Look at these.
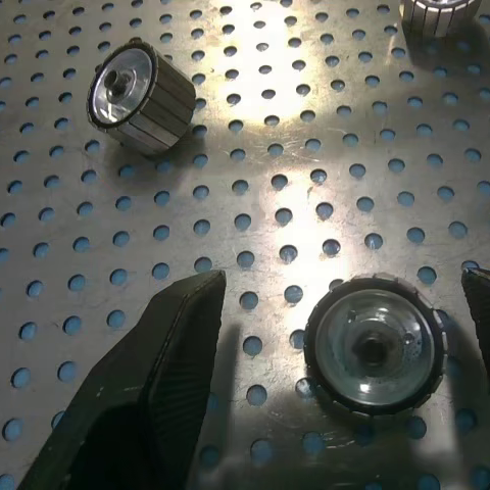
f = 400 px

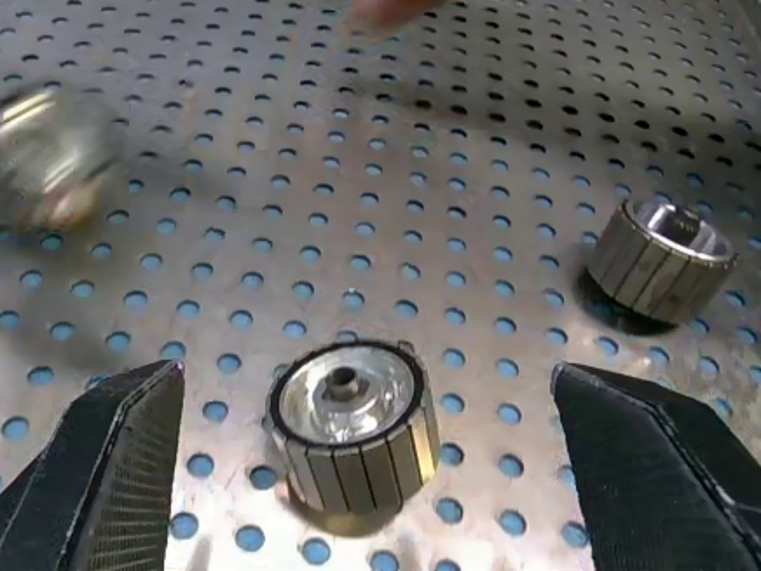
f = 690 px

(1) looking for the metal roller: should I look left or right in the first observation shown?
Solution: left
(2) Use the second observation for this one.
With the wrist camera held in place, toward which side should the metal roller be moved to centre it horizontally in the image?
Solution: left
